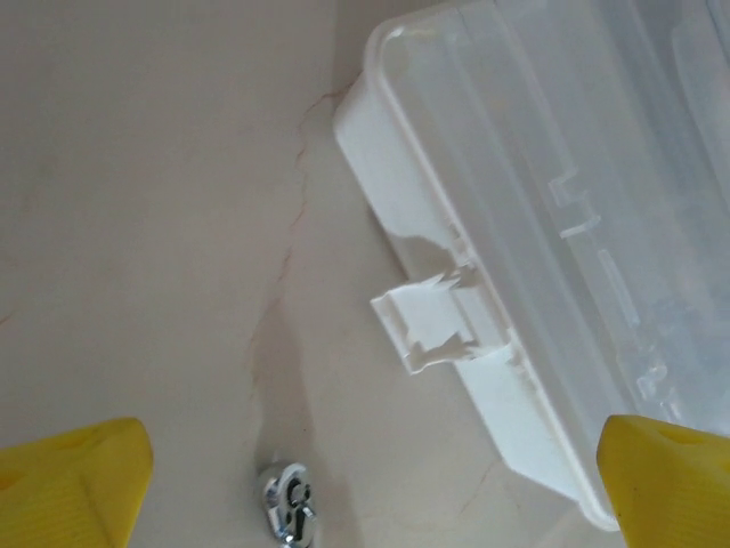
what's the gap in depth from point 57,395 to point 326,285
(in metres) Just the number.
0.05
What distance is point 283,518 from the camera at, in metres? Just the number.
0.20
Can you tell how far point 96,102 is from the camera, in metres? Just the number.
0.21
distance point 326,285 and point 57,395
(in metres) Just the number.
0.13
